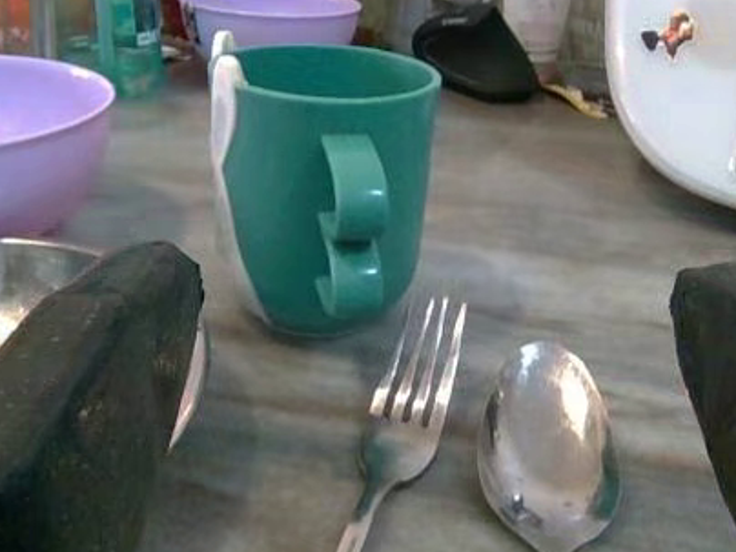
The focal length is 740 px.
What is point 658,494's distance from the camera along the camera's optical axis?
21.8 cm

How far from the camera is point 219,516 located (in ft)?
0.660

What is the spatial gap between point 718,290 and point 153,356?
0.067 meters

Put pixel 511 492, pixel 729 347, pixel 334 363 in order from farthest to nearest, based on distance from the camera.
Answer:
1. pixel 334 363
2. pixel 511 492
3. pixel 729 347

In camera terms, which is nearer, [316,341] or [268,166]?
[268,166]

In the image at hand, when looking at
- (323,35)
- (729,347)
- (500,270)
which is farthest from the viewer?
(323,35)

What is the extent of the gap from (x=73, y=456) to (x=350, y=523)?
14.4 centimetres

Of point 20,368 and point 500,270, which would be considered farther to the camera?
point 500,270

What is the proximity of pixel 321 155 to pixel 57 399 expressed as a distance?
169mm

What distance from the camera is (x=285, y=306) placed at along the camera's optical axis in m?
0.259

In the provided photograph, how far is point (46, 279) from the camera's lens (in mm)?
257

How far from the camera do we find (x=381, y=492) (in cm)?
20.9

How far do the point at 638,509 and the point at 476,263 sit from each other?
14.8cm

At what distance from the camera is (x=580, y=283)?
328mm

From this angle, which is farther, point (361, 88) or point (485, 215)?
point (485, 215)

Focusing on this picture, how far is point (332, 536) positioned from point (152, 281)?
131mm

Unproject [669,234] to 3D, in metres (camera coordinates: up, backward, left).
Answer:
(0.022, -0.380, -0.156)

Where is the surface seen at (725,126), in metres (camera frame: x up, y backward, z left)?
(0.077, -0.377, -0.185)

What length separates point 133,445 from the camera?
77mm

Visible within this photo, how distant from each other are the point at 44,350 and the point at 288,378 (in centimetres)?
18.7

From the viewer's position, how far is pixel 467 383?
0.258 metres

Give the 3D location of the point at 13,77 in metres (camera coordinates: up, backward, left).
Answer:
(0.097, -0.360, 0.172)

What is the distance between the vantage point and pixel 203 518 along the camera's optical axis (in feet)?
0.657
